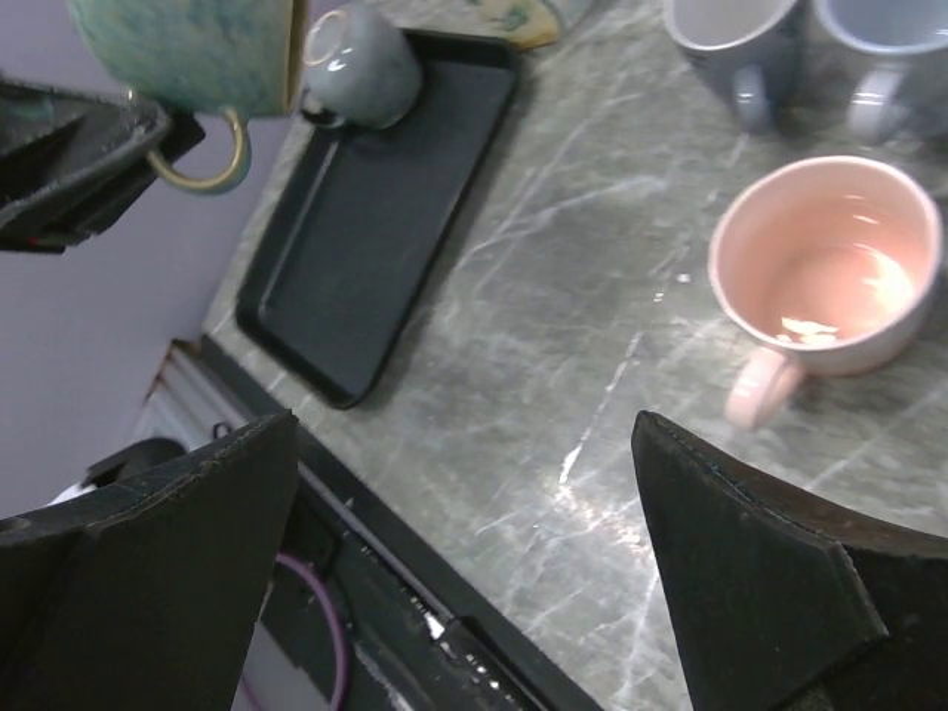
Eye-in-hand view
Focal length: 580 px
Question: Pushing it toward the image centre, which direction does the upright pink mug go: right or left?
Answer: left

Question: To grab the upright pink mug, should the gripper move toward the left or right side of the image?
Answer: right

